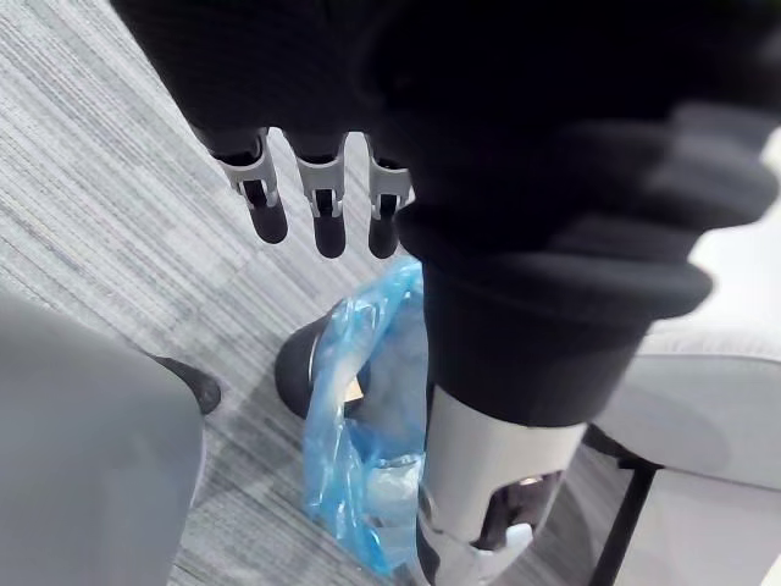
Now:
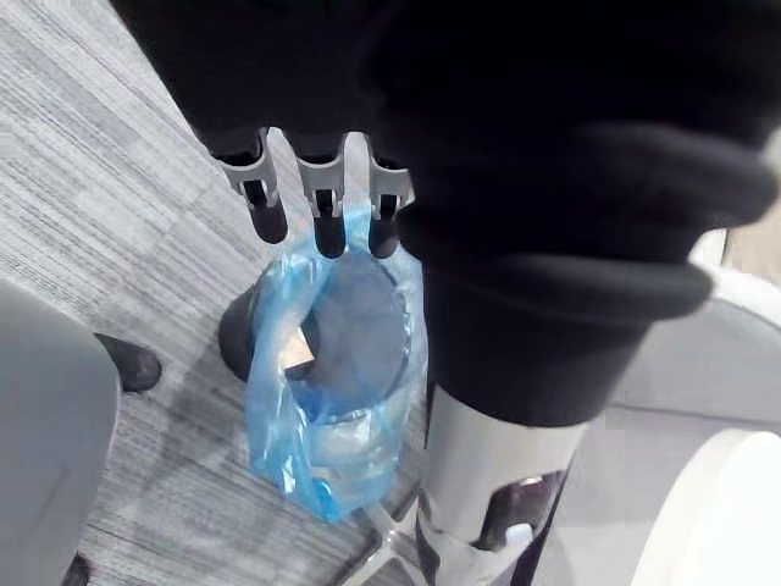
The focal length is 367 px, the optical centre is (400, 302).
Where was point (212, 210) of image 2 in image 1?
[283, 251]
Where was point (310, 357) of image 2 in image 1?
[359, 395]
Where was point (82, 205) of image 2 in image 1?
[170, 242]
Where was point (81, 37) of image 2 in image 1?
hidden
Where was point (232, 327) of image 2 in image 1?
[291, 361]
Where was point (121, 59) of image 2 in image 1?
hidden
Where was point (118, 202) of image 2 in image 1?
[201, 240]
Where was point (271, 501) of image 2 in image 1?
[309, 537]
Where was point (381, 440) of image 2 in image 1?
hidden
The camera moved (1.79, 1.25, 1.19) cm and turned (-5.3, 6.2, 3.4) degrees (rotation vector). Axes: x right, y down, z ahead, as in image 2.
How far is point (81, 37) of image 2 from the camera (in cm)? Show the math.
In image 1: hidden, so can't triangulate
Depth by eye ≈ 48.5 cm
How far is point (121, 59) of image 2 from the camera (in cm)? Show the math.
In image 1: hidden, so can't triangulate
Depth by eye ≈ 51.1 cm
